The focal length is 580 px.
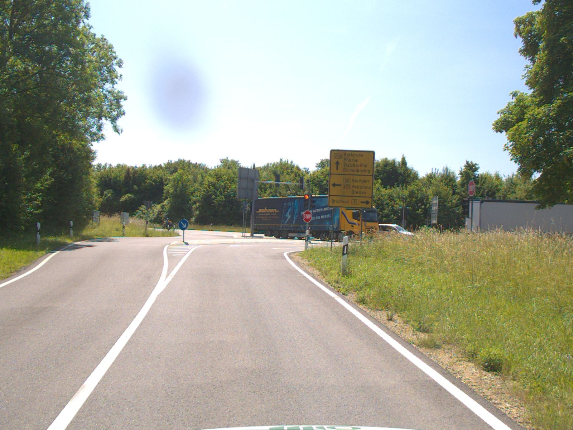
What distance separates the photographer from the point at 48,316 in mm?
8422

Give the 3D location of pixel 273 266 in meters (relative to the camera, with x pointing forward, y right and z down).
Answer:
(17.29, -0.40, 1.47)

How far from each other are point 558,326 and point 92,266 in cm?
1230

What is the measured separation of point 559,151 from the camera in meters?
19.1

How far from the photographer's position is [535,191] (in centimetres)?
2260

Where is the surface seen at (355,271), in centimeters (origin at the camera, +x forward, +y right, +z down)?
(1459, 173, 136)

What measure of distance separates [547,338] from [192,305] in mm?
5348

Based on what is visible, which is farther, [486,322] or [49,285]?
[49,285]

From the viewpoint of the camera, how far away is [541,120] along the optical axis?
19273 mm

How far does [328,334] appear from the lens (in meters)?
7.36

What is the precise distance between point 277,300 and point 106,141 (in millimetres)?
22675

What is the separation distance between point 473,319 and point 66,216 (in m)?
35.7

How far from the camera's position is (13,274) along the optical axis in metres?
14.2

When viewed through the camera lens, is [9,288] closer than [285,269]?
Yes

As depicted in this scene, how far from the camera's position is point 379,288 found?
11.6 metres

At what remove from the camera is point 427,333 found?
25.7 feet

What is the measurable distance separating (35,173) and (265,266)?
23252 mm

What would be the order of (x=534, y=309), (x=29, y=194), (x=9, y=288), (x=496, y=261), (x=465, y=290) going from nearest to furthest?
(x=534, y=309) < (x=9, y=288) < (x=465, y=290) < (x=496, y=261) < (x=29, y=194)

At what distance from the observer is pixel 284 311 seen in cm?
912

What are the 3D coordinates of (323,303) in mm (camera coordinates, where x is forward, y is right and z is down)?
(9946, 637, 1454)

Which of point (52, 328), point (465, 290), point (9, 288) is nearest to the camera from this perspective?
point (52, 328)

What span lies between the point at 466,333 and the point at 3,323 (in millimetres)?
6251
